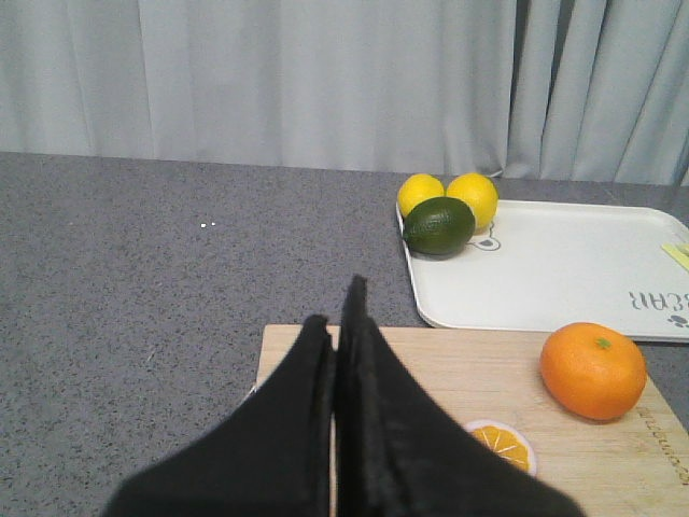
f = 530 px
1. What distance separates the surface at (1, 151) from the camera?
Approx. 0.752m
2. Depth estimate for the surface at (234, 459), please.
Approx. 0.061m
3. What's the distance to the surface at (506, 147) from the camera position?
Approx. 0.783m
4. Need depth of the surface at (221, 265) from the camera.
Approx. 0.566m
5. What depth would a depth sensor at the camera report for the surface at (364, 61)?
Approx. 0.710m
